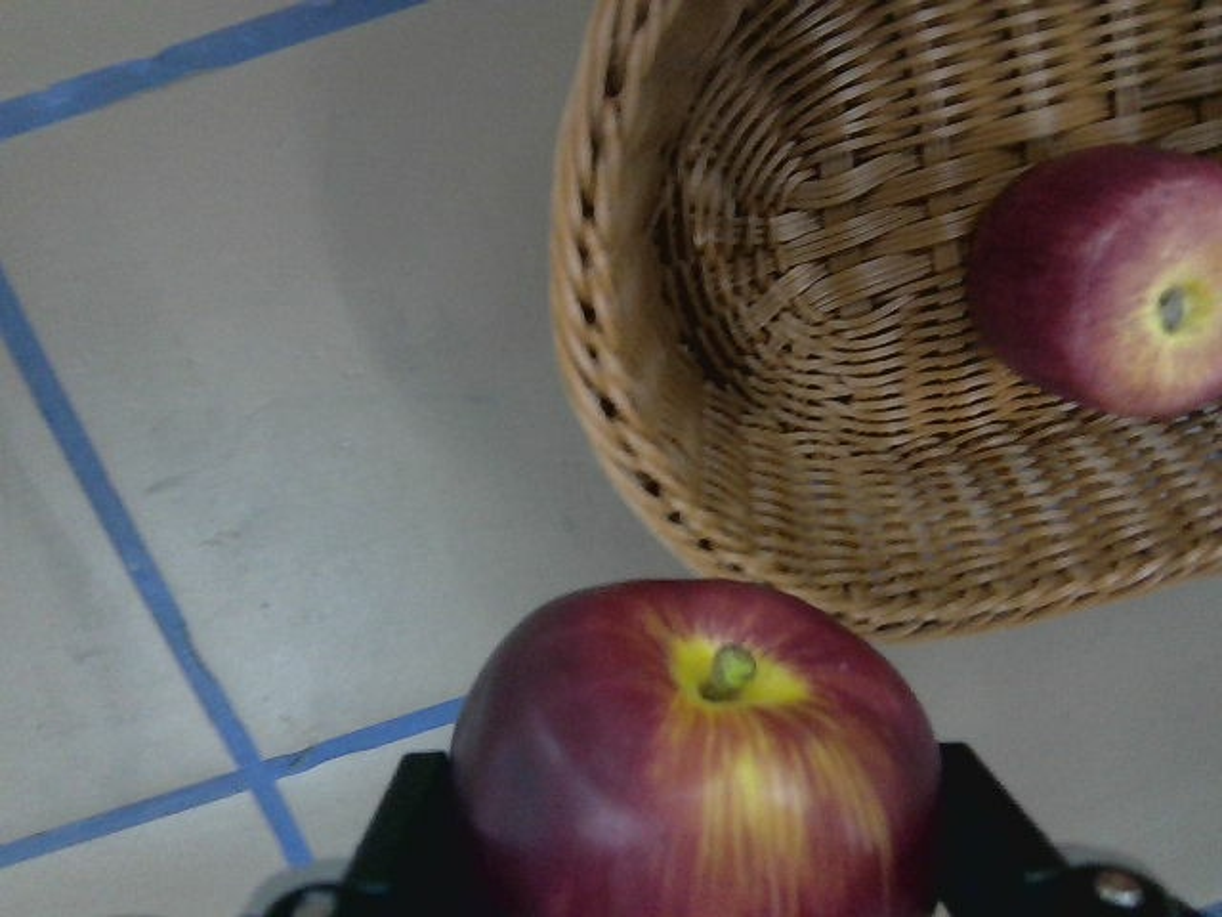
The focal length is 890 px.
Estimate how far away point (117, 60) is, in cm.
25.4
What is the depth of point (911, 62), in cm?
27.2
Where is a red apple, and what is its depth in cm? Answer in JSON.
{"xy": [680, 746], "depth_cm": 11.8}
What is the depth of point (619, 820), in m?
0.11
